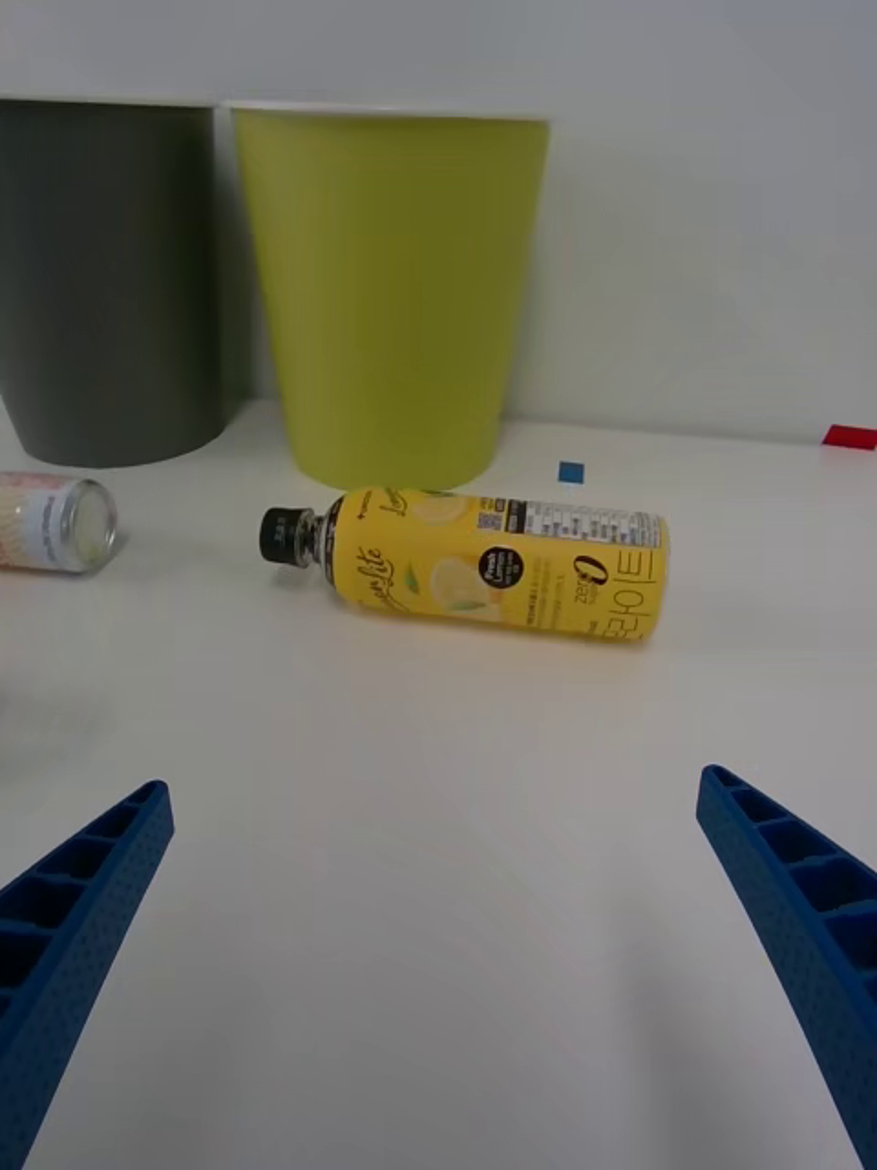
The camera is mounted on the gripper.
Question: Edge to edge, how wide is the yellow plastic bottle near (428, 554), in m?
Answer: I'd say 0.059 m.

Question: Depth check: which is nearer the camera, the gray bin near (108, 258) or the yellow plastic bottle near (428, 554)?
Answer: The yellow plastic bottle, I think.

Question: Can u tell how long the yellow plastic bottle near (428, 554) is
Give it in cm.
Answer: About 20.4 cm.

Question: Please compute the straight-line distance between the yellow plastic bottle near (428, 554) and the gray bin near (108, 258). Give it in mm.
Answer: About 297 mm, straight-line.

